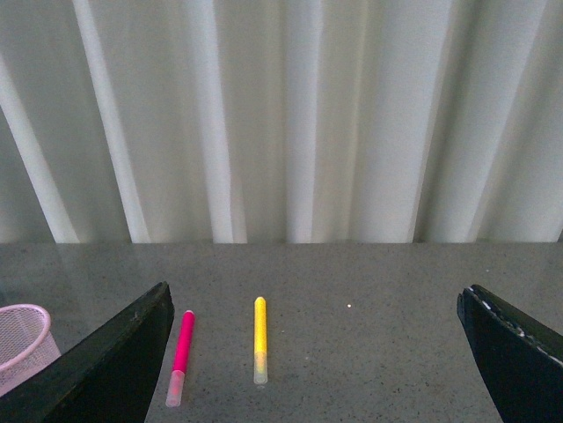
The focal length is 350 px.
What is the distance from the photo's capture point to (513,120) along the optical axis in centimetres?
54.1

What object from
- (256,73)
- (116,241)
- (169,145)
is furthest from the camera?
(116,241)

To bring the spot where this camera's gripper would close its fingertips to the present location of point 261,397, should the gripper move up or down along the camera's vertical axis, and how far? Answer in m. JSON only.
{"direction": "down", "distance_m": 0.171}

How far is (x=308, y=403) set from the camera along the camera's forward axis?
367 mm

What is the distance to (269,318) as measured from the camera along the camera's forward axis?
48.0 cm

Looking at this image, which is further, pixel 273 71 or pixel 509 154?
pixel 509 154

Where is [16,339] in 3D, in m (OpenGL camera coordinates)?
(-0.285, -0.133, -0.372)

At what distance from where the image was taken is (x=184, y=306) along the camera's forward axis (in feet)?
1.653

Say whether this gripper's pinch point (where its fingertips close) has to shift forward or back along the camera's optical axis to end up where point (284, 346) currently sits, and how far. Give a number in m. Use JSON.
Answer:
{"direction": "forward", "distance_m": 0.336}

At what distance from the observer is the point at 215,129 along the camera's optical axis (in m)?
0.542

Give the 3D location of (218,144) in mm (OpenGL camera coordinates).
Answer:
(-100, 112, -553)

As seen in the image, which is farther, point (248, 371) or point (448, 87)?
point (448, 87)

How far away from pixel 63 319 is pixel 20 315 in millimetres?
124

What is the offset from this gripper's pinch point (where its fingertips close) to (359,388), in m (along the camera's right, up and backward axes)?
(0.077, -0.167, -0.283)

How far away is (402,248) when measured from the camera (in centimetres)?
64.3

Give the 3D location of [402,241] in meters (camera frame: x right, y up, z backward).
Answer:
(0.225, -0.047, -0.655)

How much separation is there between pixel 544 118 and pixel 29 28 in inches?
30.95

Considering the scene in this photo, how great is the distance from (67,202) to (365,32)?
55.3 cm

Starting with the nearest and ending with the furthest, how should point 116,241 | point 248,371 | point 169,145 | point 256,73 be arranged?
point 248,371
point 256,73
point 169,145
point 116,241

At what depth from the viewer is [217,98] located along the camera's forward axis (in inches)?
20.10

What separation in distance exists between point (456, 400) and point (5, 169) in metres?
0.749

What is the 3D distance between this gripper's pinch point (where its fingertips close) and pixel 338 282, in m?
0.464

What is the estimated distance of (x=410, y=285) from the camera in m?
0.543

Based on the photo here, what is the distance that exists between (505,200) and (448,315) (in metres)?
0.305

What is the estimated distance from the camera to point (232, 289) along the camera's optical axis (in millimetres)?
537

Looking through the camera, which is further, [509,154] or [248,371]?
[509,154]

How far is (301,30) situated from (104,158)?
1.277 feet
